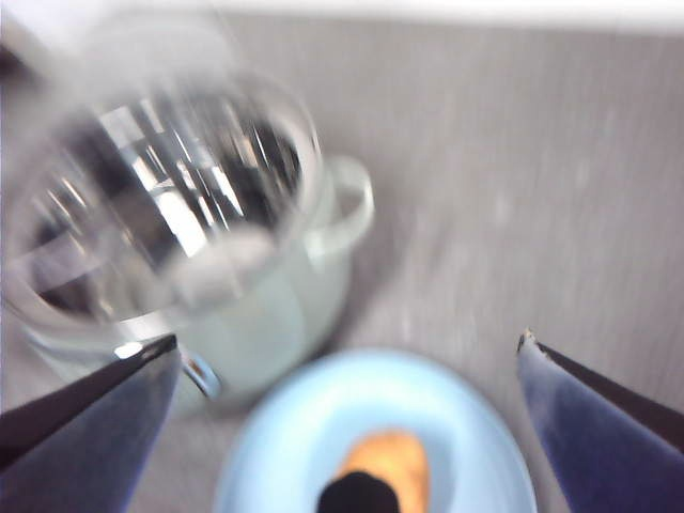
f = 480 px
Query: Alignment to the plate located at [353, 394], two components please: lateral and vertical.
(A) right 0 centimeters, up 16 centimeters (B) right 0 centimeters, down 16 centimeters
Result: (B) right 0 centimeters, down 16 centimeters
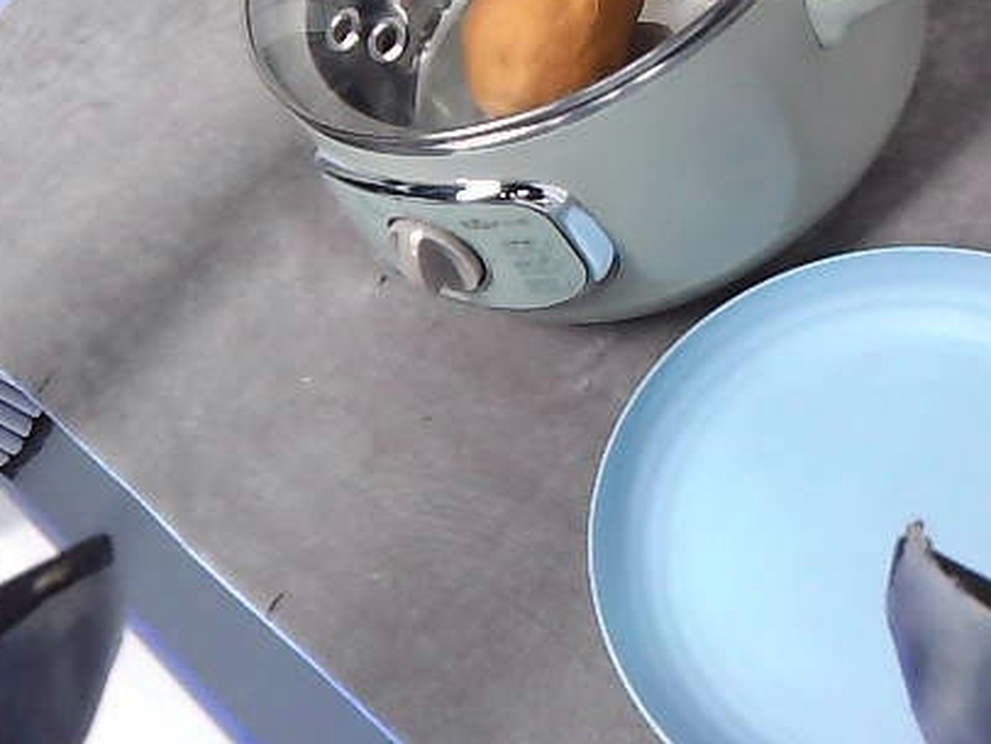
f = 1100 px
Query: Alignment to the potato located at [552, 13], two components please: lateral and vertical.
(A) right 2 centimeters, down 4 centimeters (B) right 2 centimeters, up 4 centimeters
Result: (B) right 2 centimeters, up 4 centimeters
